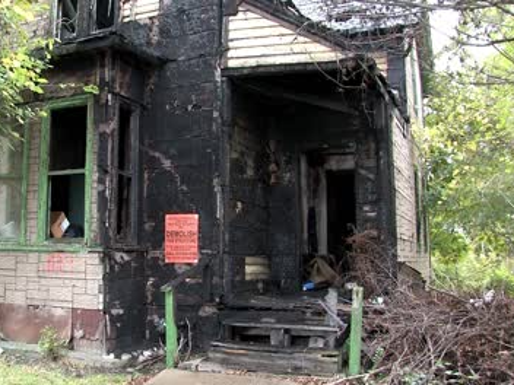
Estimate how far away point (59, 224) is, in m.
7.980
